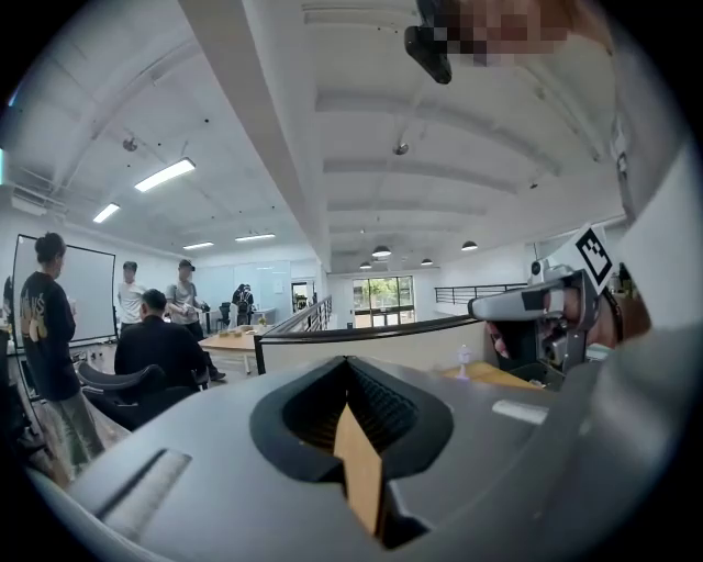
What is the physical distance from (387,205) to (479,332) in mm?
4211

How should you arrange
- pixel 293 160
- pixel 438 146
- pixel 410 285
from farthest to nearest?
pixel 410 285
pixel 438 146
pixel 293 160

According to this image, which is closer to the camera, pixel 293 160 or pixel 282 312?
pixel 293 160

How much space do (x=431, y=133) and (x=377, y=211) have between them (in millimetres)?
2589

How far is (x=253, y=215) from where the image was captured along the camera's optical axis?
4262mm

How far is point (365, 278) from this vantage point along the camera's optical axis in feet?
21.724

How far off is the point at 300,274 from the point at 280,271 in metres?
0.652

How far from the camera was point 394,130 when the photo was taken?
80.80 inches

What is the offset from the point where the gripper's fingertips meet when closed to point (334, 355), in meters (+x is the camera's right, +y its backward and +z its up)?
(-0.082, -0.658, -0.325)

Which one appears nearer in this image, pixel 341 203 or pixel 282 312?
pixel 341 203

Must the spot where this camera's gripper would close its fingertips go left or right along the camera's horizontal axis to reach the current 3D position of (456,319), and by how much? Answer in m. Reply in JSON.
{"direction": "right", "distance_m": 0.622}

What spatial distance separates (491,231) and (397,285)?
398.4 centimetres

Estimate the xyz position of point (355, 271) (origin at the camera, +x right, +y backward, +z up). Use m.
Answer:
(0.230, -6.725, 0.254)

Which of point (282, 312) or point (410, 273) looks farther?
point (410, 273)

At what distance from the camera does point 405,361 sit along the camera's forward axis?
783mm

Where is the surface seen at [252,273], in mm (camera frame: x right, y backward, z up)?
(-3183, -4984, 131)

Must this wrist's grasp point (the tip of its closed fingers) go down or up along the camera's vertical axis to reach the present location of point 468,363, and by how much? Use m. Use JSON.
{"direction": "down", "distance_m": 0.449}

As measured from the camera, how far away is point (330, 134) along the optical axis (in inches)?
83.53

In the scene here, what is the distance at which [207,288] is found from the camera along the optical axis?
4.598 metres

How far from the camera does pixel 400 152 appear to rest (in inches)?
66.07

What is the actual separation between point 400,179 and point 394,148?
1.820 metres

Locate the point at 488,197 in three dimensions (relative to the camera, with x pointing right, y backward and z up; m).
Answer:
(4.005, -3.706, 2.345)

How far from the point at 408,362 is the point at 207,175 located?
4263 mm

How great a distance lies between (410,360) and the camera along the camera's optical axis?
30.90 inches

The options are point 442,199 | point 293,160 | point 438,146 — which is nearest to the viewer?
point 293,160

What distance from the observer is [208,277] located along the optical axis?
15.250 feet

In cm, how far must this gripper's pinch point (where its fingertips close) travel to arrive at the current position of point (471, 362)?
107.7
